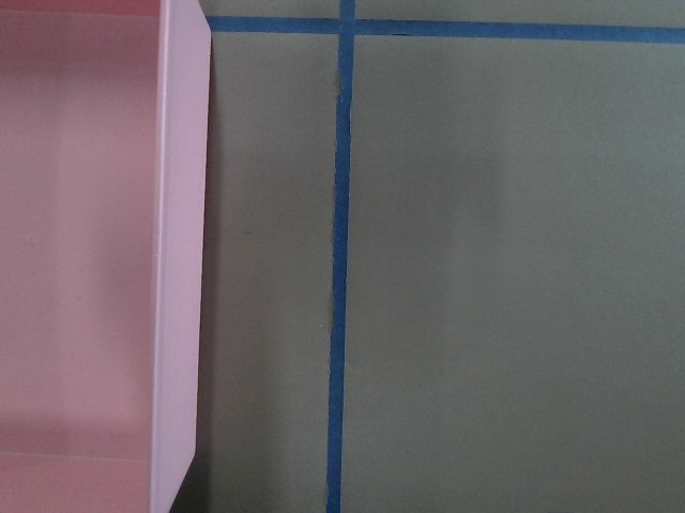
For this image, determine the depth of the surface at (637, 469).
roughly 0.345 m

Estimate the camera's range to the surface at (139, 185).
roughly 0.333 m

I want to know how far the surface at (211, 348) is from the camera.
roughly 0.342 m

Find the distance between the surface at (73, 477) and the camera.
roughly 0.327 m

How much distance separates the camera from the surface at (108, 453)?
roughly 0.344 m

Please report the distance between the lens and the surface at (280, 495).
roughly 0.347 m

